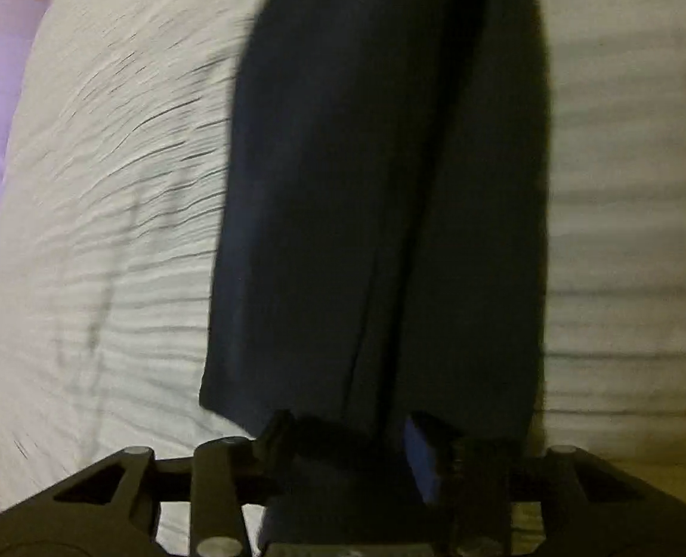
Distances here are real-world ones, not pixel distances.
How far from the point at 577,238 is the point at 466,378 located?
0.052 meters

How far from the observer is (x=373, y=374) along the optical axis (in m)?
0.139

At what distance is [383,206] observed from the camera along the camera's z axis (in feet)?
0.475

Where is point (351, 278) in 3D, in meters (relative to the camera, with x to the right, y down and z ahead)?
(0.003, 0.000, 0.149)

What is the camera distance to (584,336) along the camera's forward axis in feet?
0.356

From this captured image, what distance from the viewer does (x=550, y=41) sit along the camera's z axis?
11.7cm

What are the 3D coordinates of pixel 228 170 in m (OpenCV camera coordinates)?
(-0.055, -0.052, 0.204)

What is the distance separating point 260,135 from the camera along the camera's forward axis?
0.188 m

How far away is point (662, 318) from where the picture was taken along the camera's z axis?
0.096m

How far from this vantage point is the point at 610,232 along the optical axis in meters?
0.107

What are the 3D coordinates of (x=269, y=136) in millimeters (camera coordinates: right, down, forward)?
(-32, -62, 184)

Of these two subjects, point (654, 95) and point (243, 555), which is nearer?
point (243, 555)

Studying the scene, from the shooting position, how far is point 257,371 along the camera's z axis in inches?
6.56

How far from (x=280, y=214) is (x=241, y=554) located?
0.128m

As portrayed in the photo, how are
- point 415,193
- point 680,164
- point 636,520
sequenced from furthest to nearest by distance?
1. point 415,193
2. point 680,164
3. point 636,520

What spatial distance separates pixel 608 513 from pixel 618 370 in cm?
5.3

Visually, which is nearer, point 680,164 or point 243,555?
point 243,555

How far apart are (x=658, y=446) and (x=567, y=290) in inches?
2.05

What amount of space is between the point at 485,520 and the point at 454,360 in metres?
0.064

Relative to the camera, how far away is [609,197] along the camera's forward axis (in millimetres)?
107

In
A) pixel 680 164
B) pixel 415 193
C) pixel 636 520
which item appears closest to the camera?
pixel 636 520

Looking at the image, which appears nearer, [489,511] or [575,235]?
[489,511]
